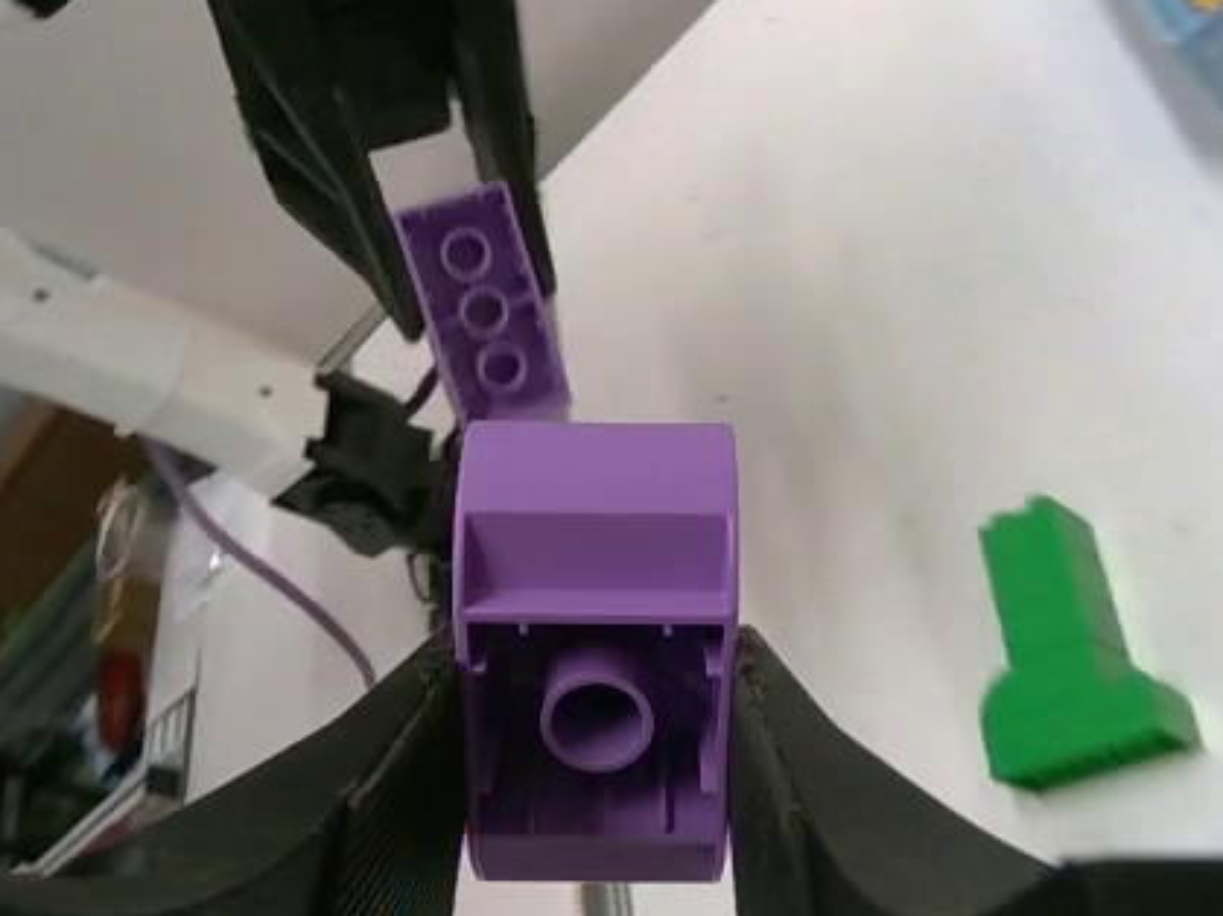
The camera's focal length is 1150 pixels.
In a photo editor, should I drag the green lego at <1075, 710> right or left to bring it horizontally closer to the purple lego at <596, 529>?

Left.

After a pan to centre the green lego at <1075, 710> that goes twice as far as needed, on which side of centre does the green lego at <1075, 710> end up, left or right?

Left.

If the gripper ignored the item closer to the image's top edge, which of the green lego at <1075, 710> or the purple lego at <596, 529> would it pick?

The green lego.

